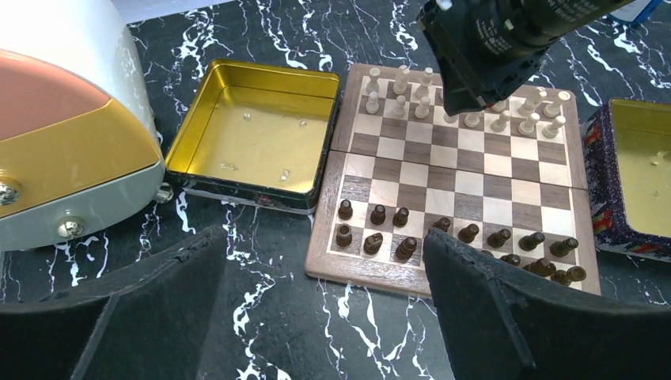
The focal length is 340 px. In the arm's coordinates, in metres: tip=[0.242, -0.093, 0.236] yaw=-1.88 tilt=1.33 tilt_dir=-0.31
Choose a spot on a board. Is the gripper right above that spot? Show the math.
Board: at (502, 180)
Going straight down, the gripper lands at: (329, 305)
Error right in the picture ≈ 0.192 m
Error up in the picture ≈ 0.129 m
Picture right, in the arm's axes = (cos(yaw), sin(yaw)) = (cos(-1.88), sin(-1.88)) = (-0.304, -0.953)
Picture up, in the arm's axes = (-sin(yaw), cos(yaw)) = (0.953, -0.304)
Move = error right × picture right + error up × picture up = 0.192 × (-0.304, -0.953) + 0.129 × (0.953, -0.304) = (0.065, -0.222) m
New position = tip + move = (0.242, -0.093) + (0.065, -0.222) = (0.307, -0.315) m
Distance to move = √(0.065² + (-0.222)²) = 0.231 m
Lined up (within 0.02 m)? 0.231 ≥ 0.02, so no
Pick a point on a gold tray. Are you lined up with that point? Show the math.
Gold tray: at (250, 140)
Going straight down, the gripper lands at: (329, 305)
Error right in the picture ≈ -0.102 m
Error up in the picture ≈ 0.202 m
Picture right, in the arm's axes = (cos(yaw), sin(yaw)) = (cos(-1.88), sin(-1.88)) = (-0.304, -0.953)
Picture up, in the arm's axes = (-sin(yaw), cos(yaw)) = (0.953, -0.304)
Move = error right × picture right + error up × picture up = -0.102 × (-0.304, -0.953) + 0.202 × (0.953, -0.304) = (0.224, 0.036) m
New position = tip + move = (0.242, -0.093) + (0.224, 0.036) = (0.466, -0.057) m
Distance to move = √(0.224² + 0.036²) = 0.227 m
Lined up (within 0.02 m)? 0.227 ≥ 0.02, so no
